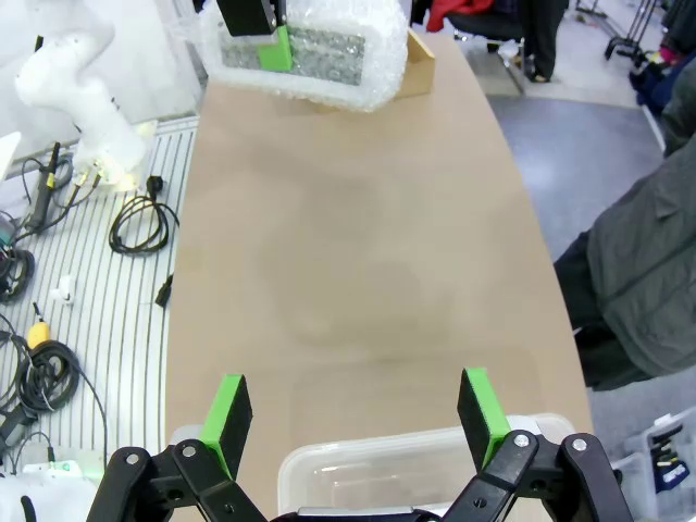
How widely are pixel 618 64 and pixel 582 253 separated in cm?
282.4

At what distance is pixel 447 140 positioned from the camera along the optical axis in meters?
0.694

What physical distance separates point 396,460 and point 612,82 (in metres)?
3.025

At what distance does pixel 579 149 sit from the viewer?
1874 mm

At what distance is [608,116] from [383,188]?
2.274m

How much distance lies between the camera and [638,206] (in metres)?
0.542

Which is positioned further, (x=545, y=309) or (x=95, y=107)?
(x=95, y=107)

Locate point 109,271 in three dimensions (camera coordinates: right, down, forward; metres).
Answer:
(-0.514, 0.003, 0.744)

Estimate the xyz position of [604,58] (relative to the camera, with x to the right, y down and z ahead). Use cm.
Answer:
(201.7, -167.7, 234.9)

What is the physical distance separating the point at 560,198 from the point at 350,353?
1.643 metres

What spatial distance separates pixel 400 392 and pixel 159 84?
6.461ft

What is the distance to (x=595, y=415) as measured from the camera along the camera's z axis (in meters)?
1.271

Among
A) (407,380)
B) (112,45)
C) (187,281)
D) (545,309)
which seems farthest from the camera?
(112,45)

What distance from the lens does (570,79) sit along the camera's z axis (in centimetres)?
217.4

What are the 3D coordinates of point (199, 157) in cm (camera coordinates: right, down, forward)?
(-28.3, -21.3, 69.4)

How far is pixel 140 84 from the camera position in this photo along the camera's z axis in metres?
1.694

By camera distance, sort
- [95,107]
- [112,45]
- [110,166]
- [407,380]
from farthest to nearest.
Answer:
[112,45] > [110,166] > [95,107] > [407,380]

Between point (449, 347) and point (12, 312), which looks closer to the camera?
point (449, 347)

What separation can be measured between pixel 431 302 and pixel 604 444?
1.268 meters

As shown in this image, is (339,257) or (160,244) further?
(160,244)

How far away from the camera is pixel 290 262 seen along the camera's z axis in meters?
0.588

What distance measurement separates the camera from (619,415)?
125.8cm

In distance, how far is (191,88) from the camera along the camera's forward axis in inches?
74.20
